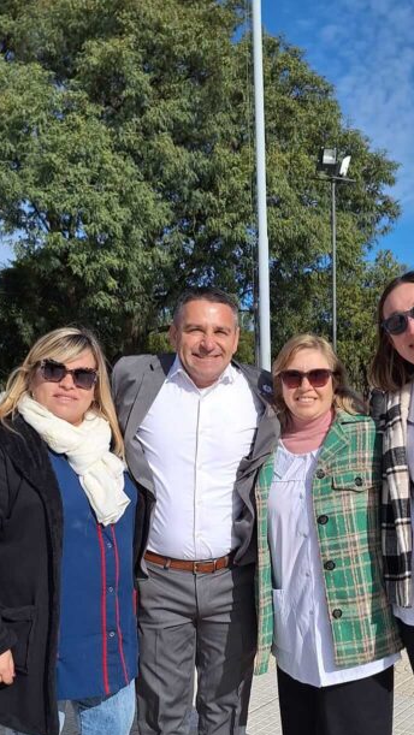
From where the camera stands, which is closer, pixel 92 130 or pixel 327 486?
pixel 327 486

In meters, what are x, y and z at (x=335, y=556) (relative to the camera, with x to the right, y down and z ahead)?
(0.38, 0.55, 2.45)

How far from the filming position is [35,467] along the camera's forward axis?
2.47 m

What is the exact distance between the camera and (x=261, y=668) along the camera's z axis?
8.45 ft

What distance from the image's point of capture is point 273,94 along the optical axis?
2488 centimetres

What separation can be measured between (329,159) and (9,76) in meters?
9.58

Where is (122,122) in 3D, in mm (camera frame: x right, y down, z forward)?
(-2024, -5886, 21583)

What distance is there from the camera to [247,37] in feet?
81.3

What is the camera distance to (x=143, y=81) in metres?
21.3

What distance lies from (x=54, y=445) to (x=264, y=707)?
2353 mm

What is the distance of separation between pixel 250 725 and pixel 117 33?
2126cm

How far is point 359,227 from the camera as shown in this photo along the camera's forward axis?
2938 centimetres

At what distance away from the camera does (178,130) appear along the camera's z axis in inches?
869

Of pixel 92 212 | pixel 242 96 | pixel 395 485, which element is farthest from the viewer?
pixel 242 96

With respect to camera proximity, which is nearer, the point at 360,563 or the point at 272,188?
the point at 360,563

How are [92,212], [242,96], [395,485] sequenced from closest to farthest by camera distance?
[395,485] → [92,212] → [242,96]

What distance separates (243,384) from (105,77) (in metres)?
20.7

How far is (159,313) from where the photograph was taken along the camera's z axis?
942 inches

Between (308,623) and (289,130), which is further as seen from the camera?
(289,130)

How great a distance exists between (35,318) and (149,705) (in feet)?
75.9

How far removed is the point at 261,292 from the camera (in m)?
10.5

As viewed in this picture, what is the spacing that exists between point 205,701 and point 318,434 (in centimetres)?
100

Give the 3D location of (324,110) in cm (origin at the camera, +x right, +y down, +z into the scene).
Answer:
(357, -772, 2655)
